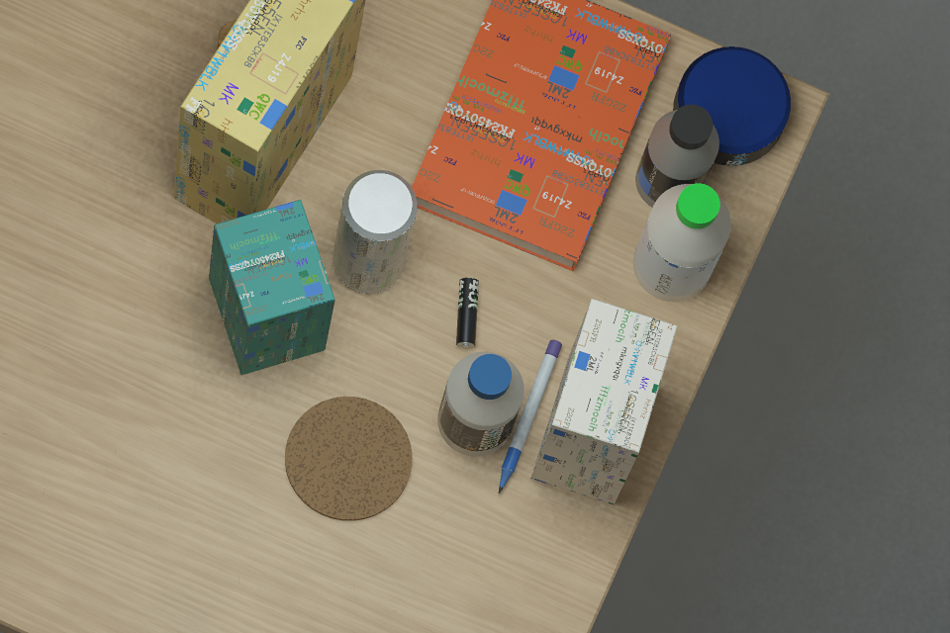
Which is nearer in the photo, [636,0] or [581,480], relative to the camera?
[581,480]

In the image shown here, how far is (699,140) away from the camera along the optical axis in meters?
3.08

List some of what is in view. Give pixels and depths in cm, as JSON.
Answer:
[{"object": "bottle", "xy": [677, 152], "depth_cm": 309.9}]

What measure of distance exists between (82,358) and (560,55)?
42.3 cm

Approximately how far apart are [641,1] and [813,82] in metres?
0.19

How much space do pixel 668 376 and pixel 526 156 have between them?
0.19 meters

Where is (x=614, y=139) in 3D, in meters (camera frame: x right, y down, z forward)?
(0.103, -0.131, 3.185)

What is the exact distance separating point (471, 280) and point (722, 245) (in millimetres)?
194

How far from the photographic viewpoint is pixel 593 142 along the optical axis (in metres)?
3.18

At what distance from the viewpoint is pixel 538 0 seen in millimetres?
3212

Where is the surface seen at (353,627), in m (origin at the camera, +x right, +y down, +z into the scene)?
(-0.087, 0.223, 3.083)

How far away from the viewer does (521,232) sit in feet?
10.36

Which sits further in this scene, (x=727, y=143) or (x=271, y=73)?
(x=727, y=143)

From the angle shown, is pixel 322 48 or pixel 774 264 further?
pixel 774 264

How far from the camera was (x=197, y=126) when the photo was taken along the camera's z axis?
9.809 ft

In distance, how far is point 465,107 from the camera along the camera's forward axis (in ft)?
10.44

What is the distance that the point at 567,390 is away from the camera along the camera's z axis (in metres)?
2.99

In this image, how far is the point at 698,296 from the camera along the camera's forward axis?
10.431 feet
